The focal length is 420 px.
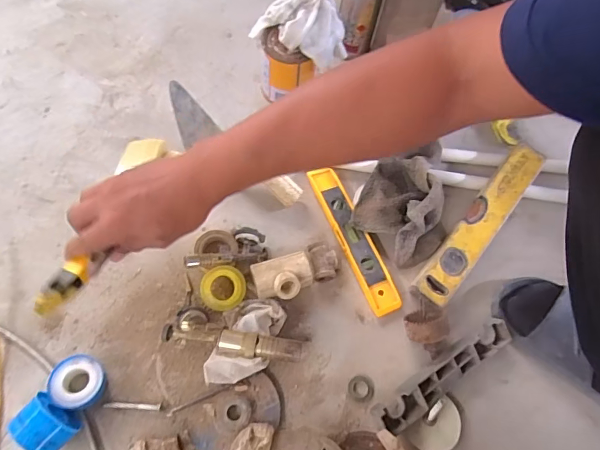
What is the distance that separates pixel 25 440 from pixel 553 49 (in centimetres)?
53.6

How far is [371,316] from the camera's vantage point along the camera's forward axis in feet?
1.788

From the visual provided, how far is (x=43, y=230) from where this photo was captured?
567 millimetres

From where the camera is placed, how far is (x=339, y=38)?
1.960 ft

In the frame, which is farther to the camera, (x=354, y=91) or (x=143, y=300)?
(x=143, y=300)

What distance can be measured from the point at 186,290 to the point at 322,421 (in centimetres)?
22.6

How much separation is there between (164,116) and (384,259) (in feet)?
1.316

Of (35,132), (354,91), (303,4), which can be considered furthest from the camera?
(35,132)

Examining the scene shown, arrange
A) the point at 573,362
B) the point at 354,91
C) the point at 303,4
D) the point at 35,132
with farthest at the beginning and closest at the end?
1. the point at 35,132
2. the point at 303,4
3. the point at 573,362
4. the point at 354,91

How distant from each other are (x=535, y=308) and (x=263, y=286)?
1.141 feet

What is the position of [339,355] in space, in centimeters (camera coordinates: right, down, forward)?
(4.9, 15.8, 52.5)

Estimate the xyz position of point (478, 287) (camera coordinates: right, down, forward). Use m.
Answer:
(0.247, 0.086, 0.581)

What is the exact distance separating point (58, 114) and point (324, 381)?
54.7cm

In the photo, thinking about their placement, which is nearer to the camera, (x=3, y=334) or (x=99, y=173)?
(x=3, y=334)

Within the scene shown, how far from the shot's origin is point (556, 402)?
20.72 inches

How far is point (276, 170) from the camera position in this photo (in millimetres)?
373

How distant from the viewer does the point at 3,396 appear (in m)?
0.484

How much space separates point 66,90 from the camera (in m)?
0.664

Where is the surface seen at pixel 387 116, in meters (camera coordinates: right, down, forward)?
(0.070, -0.087, 0.330)

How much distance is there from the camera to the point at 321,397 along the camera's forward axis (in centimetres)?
50.6

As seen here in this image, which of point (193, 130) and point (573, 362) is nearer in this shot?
point (573, 362)

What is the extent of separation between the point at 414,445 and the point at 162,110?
22.66 inches

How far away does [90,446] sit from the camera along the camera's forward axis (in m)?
0.470
